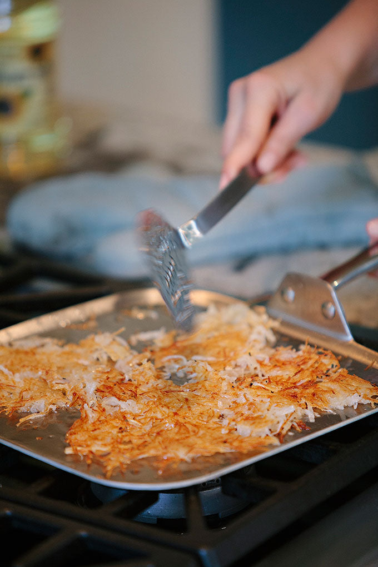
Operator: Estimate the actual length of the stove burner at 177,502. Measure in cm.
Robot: close to 11.7 centimeters
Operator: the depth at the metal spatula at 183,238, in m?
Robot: About 0.953 meters.
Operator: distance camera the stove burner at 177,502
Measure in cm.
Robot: Around 77.9 centimeters.
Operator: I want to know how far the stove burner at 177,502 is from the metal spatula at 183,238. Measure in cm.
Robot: It's about 27.1 centimeters.
